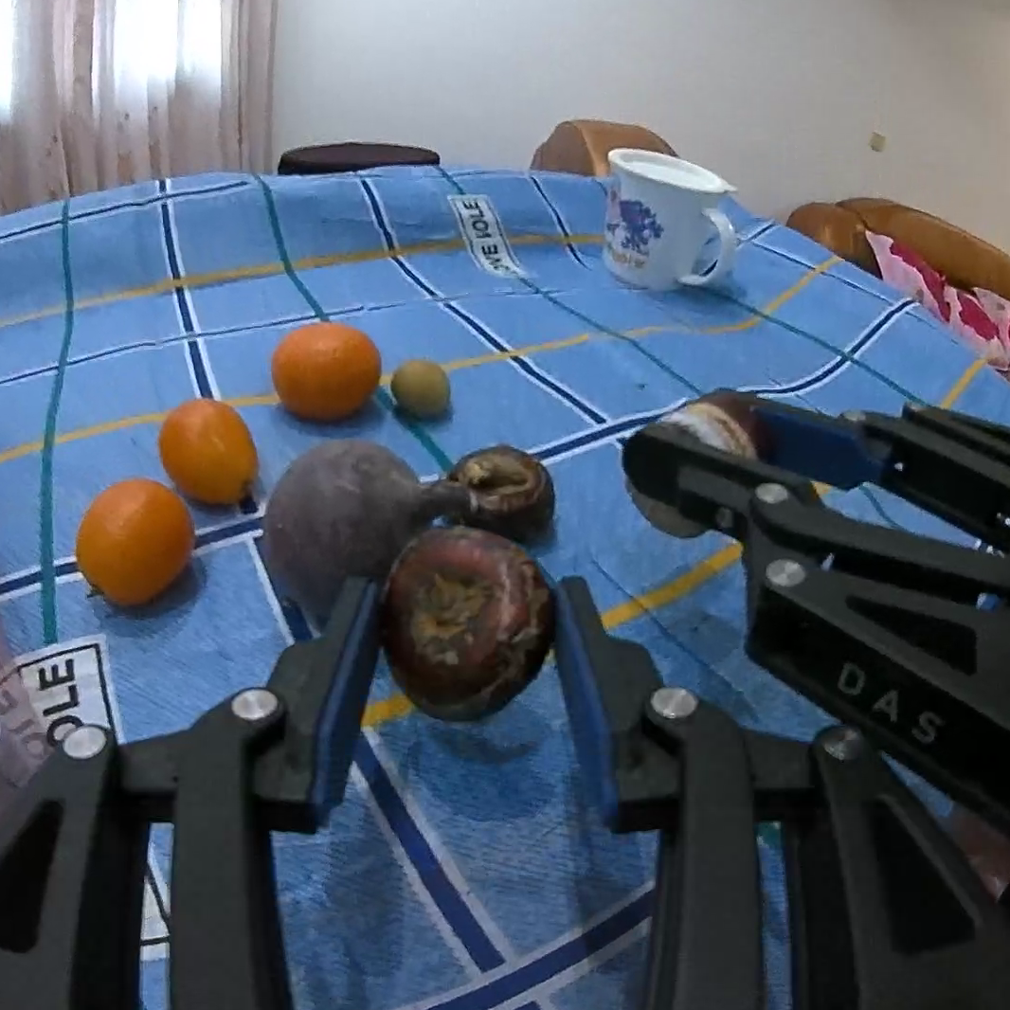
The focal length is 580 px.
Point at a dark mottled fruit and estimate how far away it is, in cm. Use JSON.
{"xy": [468, 605], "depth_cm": 11.1}
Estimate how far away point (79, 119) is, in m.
1.041
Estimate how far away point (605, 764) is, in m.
0.070
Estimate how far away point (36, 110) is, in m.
0.877
